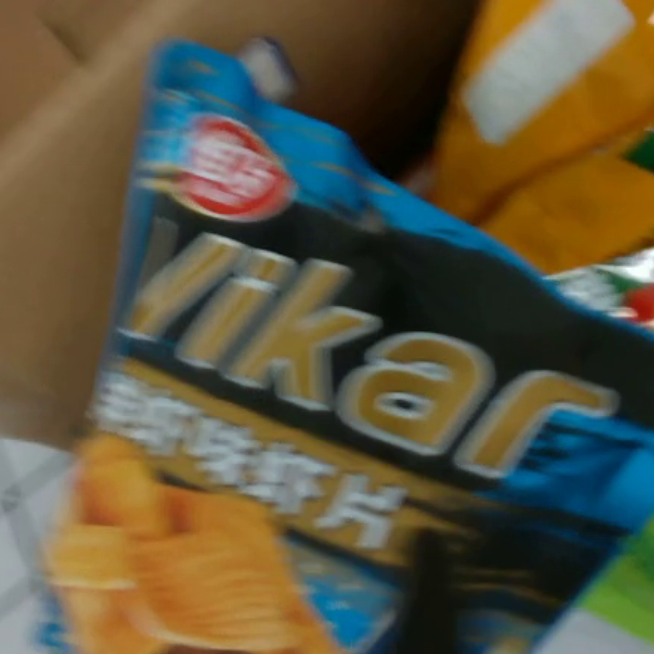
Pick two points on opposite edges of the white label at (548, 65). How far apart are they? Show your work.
True size ≈ 1.8 cm
Edges: (517, 30), (567, 87)
Size in the image = √((567 − 517)² + (87 − 30)²) = 76 px
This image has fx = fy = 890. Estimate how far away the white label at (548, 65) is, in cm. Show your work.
Depth = focal length × true size / size in the image = 890 × 1.8 / 76 = 21.1 cm
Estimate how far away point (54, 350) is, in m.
0.287
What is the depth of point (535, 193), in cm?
21.1
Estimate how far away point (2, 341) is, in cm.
27.0
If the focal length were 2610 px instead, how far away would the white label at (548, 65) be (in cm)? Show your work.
Depth = focal length × true size / size in the image = 2610 × 1.8 / 76 = 61.8 cm
